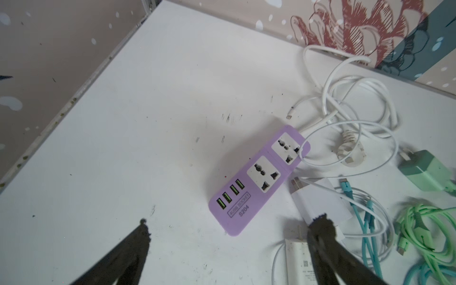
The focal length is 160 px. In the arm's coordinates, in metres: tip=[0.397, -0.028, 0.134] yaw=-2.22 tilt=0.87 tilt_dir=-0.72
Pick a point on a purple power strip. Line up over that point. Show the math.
Purple power strip: at (236, 203)
Where the gripper would land: (217, 221)
Offset right in the image ≈ 0.022 m
Offset up in the image ≈ 0.019 m
Image right, in the arm's axes = (cos(yaw), sin(yaw)) = (cos(-2.22), sin(-2.22)) = (-0.605, -0.797)
Image up, in the arm's axes = (-sin(yaw), cos(yaw)) = (0.797, -0.605)
Move = offset right · image right + offset up · image up = 0.022 · (-0.605, -0.797) + 0.019 · (0.797, -0.605) = (0.002, -0.029) m
Target = tip + move = (0.397, -0.028) + (0.002, -0.029) = (0.399, -0.057) m
Distance to move = √(0.002² + (-0.029)²) = 0.029 m
Lined up already (within 0.02 m)? 0.029 ≥ 0.02, so no
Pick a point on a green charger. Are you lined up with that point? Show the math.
Green charger: at (415, 169)
Where the gripper would land: (217, 221)
Offset right in the image ≈ 0.295 m
Offset up in the image ≈ 0.063 m
Image right, in the arm's axes = (cos(yaw), sin(yaw)) = (cos(-2.22), sin(-2.22)) = (-0.605, -0.797)
Image up, in the arm's axes = (-sin(yaw), cos(yaw)) = (0.797, -0.605)
Move = offset right · image right + offset up · image up = 0.295 · (-0.605, -0.797) + 0.063 · (0.797, -0.605) = (-0.128, -0.273) m
Target = tip + move = (0.397, -0.028) + (-0.128, -0.273) = (0.269, -0.301) m
Distance to move = √((-0.128)² + (-0.273)²) = 0.302 m
Lined up (within 0.02 m)? 0.302 ≥ 0.02, so no
